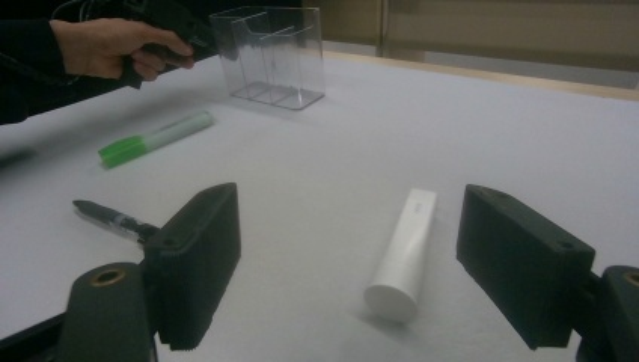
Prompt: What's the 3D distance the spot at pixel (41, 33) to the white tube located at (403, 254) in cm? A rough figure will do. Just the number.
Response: 39

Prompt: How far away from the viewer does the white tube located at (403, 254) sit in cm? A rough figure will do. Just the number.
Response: 18

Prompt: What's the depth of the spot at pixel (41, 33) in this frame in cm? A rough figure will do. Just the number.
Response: 32

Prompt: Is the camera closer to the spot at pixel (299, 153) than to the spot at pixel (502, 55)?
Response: yes

